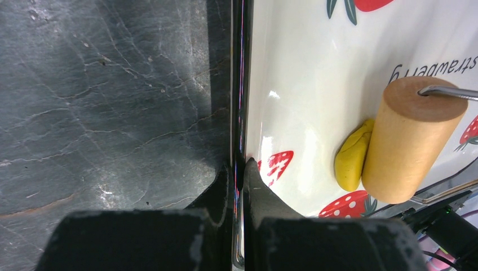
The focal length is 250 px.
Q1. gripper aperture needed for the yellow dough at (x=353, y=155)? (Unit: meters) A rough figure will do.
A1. My estimate is 0.02 m.

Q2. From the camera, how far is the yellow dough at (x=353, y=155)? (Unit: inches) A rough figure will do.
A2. 7 in, roughly.

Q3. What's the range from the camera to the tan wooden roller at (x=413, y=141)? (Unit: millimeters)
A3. It's about 138 mm away.

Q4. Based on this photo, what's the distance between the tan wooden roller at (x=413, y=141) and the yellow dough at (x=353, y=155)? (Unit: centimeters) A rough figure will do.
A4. Somewhere around 5 cm.

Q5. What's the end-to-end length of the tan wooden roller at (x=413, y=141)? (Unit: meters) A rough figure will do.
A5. I make the tan wooden roller at (x=413, y=141) about 0.09 m.

